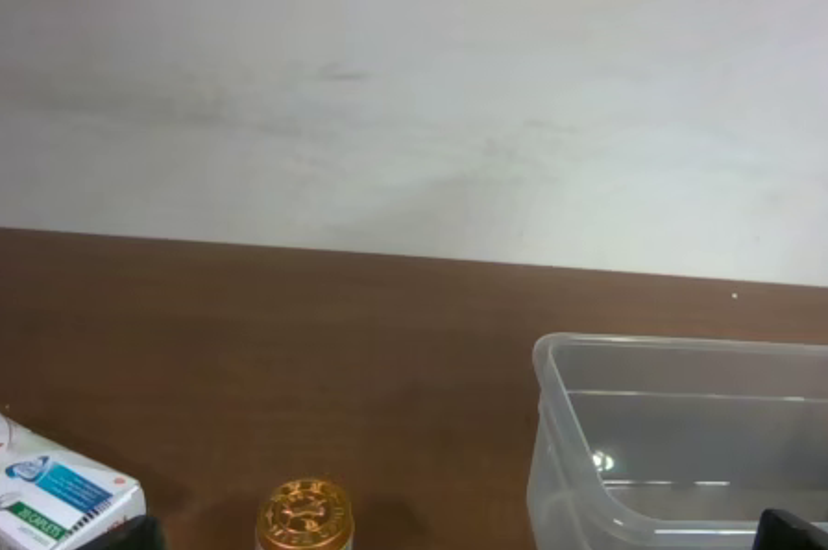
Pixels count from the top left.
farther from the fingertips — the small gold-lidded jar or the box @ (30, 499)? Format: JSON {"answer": "box"}
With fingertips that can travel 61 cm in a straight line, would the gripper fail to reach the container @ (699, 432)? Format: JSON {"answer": false}
